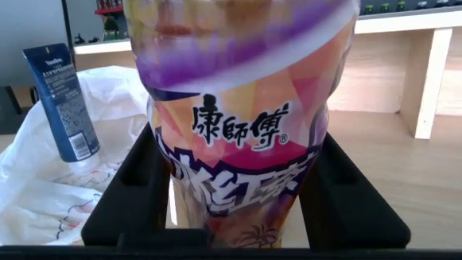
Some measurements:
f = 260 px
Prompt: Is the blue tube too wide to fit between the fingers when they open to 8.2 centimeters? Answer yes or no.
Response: no

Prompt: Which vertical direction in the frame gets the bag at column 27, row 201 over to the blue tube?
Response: up

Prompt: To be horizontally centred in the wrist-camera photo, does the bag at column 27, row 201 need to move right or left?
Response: right

